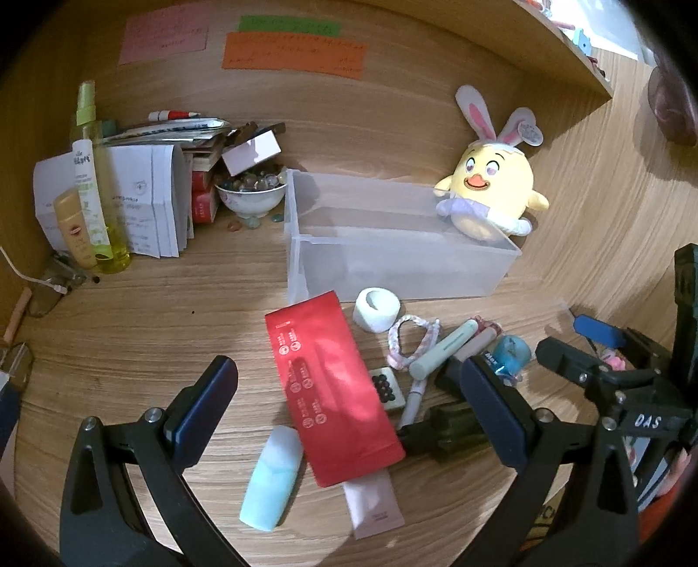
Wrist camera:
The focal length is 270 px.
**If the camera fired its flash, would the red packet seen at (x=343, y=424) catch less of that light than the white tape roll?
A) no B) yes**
A

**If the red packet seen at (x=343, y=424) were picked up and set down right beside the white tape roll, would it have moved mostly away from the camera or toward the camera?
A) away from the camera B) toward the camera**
A

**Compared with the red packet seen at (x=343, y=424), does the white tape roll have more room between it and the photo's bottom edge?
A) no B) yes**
B

